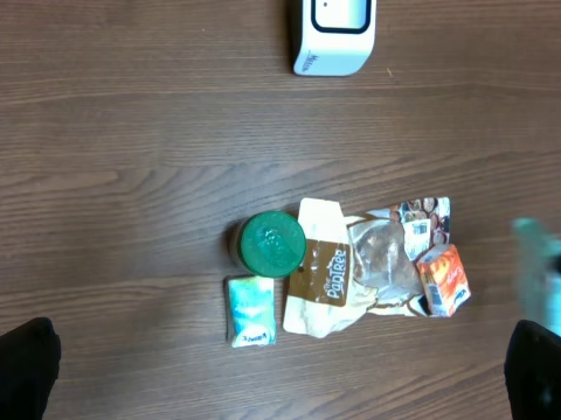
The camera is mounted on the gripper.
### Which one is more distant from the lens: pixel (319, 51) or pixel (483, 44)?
pixel (483, 44)

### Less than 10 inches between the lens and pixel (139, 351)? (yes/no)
no

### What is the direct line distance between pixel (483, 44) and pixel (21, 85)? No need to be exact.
about 24 inches

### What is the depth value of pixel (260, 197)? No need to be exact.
about 18 inches

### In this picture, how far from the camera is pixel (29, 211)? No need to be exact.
about 15 inches

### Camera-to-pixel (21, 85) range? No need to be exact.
about 16 inches

